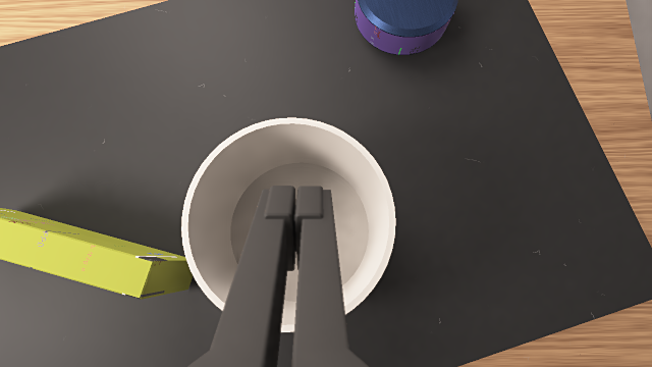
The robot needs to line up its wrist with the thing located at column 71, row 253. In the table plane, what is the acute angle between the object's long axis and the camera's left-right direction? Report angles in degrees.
15°

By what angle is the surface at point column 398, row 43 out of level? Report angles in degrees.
90°

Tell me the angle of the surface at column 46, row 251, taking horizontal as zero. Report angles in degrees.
0°

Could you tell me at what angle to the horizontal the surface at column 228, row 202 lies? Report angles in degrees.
87°

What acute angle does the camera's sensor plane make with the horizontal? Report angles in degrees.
12°

